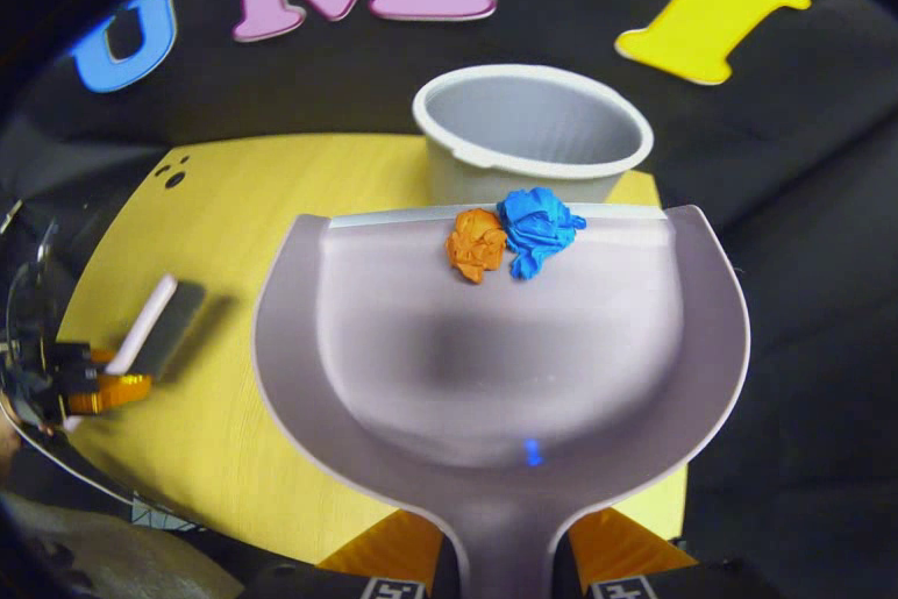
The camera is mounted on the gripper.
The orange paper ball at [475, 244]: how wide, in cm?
Approximately 3 centimetres.

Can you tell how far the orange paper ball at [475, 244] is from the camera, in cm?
Approximately 18 centimetres.

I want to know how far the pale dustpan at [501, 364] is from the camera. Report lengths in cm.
Approximately 18 centimetres.

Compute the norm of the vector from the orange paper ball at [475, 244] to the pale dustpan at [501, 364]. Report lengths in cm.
Approximately 7 centimetres.

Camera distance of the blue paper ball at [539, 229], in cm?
Approximately 17 centimetres.

